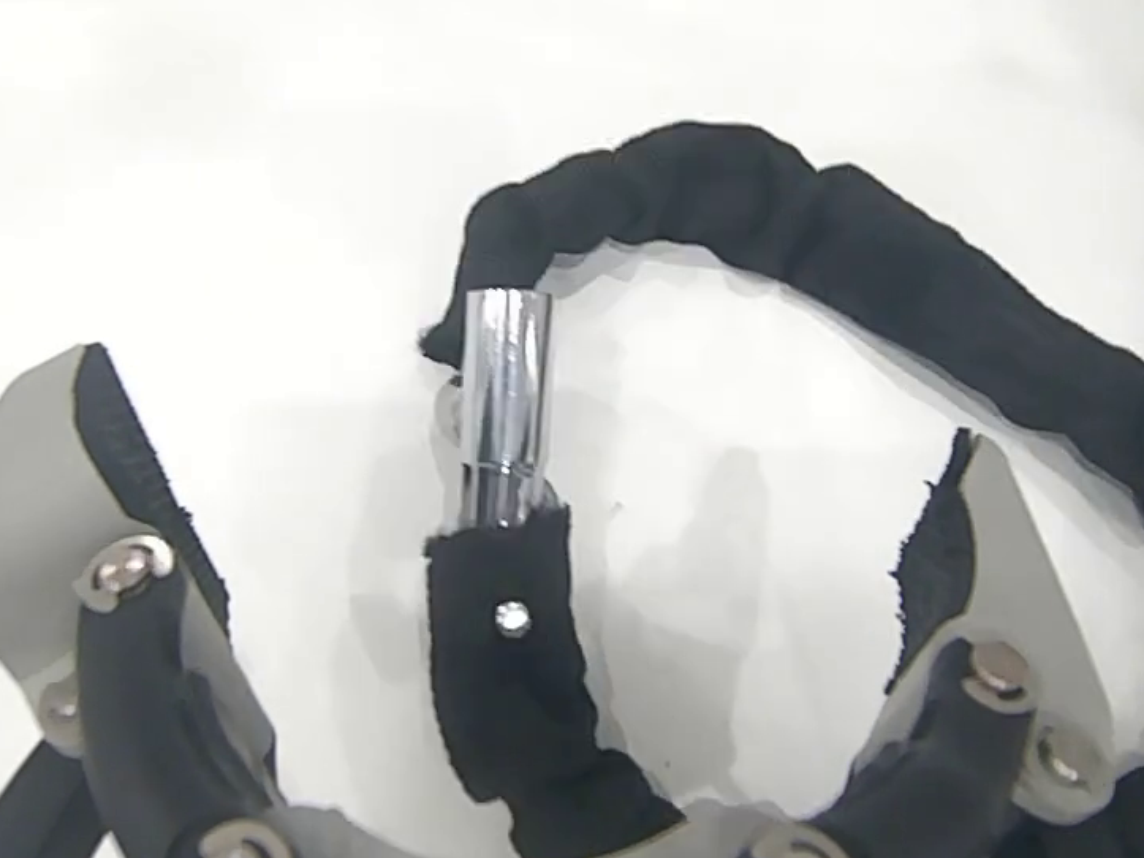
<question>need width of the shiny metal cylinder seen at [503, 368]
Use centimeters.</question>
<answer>1.7cm</answer>
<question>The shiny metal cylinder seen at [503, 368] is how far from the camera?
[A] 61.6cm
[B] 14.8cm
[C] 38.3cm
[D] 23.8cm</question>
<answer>B</answer>
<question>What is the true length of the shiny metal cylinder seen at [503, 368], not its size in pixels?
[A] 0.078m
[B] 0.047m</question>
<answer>B</answer>
